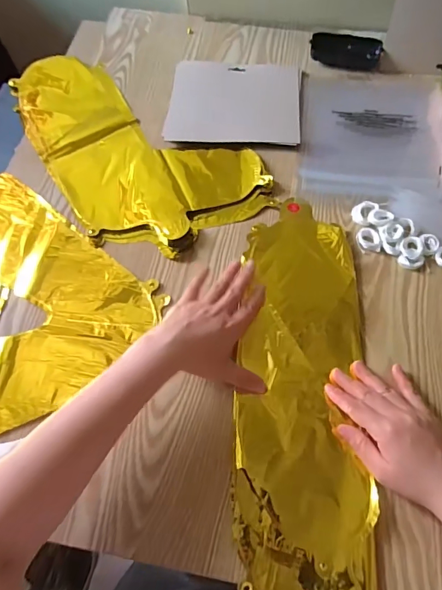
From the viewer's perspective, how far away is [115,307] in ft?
1.588

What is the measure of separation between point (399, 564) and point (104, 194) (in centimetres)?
52.8

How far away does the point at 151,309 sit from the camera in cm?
47.9

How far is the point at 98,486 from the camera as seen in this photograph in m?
0.399

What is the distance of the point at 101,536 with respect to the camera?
0.380 metres

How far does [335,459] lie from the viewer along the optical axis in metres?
0.390

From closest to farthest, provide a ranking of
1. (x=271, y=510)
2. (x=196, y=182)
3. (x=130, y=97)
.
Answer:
(x=271, y=510) → (x=196, y=182) → (x=130, y=97)

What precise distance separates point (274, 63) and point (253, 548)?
0.684m

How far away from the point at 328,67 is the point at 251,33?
15.8cm

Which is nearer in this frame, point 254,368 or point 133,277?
point 254,368

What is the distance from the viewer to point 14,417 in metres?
0.440

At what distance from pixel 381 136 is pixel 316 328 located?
0.326m

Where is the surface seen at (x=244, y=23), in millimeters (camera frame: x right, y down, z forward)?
(43, -495, 739)

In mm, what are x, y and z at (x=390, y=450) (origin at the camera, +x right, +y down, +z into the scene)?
(151, 138, 360)

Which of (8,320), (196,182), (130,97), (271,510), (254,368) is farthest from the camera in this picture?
(130,97)

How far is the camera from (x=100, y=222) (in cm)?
54.0

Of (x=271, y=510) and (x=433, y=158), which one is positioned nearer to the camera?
(x=271, y=510)

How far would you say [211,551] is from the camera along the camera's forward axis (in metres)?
0.370

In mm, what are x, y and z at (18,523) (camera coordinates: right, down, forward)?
(-146, 165, 303)

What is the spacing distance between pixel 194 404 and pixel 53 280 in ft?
0.749

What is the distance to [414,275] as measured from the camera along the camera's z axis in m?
0.481

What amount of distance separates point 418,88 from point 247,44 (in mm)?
296

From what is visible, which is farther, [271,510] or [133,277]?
[133,277]
